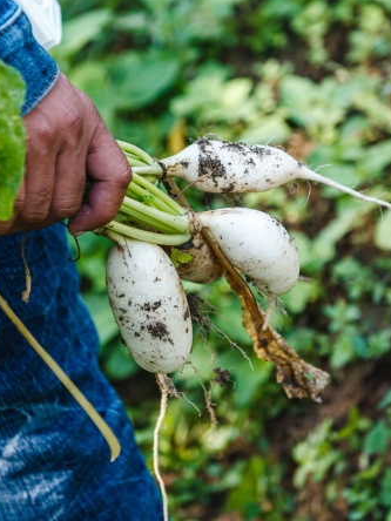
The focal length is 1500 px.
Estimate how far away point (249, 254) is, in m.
0.965
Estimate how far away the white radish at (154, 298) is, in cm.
92.6
